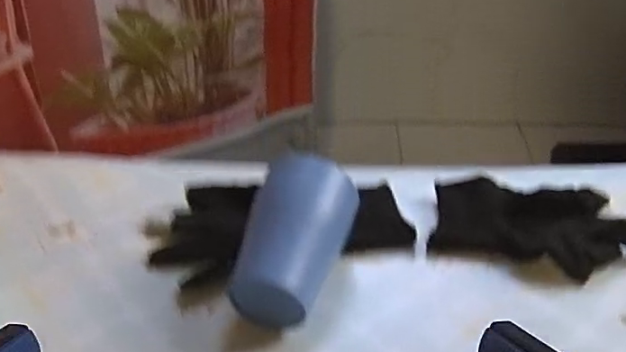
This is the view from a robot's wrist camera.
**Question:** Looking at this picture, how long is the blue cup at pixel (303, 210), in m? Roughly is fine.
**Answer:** Approximately 0.12 m.

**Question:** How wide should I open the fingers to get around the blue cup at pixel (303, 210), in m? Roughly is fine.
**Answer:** About 0.06 m, judging by the image.

